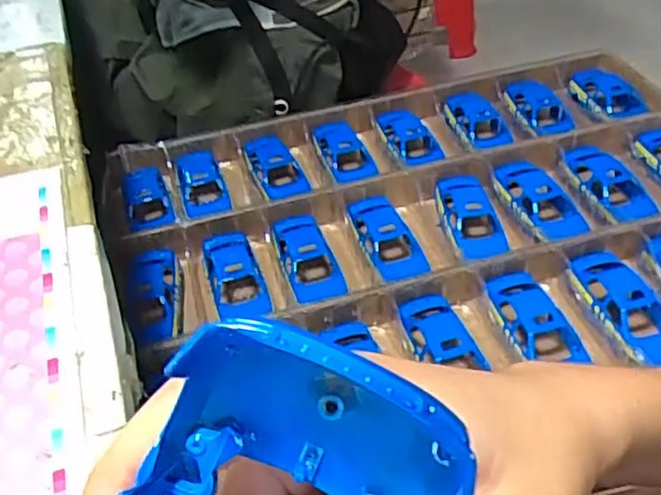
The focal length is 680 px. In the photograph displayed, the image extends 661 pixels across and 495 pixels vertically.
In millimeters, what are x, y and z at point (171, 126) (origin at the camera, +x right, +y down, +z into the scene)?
(-210, -160, 895)

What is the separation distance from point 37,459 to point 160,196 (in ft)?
1.546

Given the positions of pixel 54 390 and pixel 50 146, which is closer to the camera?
pixel 54 390

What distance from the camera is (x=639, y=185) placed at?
693 millimetres

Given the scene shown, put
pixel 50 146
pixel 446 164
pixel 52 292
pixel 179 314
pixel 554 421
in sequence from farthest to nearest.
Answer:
pixel 446 164, pixel 179 314, pixel 50 146, pixel 52 292, pixel 554 421

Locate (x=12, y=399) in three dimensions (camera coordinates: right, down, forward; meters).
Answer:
(-0.137, 0.066, 0.292)

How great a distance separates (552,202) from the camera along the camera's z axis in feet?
2.262

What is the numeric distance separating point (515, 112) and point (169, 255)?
0.441m

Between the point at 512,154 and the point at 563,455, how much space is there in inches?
23.42

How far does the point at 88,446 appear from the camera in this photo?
0.896 ft

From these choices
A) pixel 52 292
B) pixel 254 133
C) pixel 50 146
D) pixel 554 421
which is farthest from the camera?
pixel 254 133

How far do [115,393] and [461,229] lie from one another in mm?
460

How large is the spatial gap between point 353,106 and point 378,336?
1.020ft

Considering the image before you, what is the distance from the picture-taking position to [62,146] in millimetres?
435

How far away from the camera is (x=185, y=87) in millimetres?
881

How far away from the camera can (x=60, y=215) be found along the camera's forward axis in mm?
382

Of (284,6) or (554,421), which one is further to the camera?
(284,6)

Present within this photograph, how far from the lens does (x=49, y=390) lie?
0.972 ft

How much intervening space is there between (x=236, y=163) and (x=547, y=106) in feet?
1.215

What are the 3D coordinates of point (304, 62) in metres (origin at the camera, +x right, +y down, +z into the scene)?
(-0.033, -0.232, 0.851)

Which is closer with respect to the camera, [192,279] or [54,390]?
[54,390]

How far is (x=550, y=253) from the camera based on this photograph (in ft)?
1.994

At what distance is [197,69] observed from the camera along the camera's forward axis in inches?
33.88
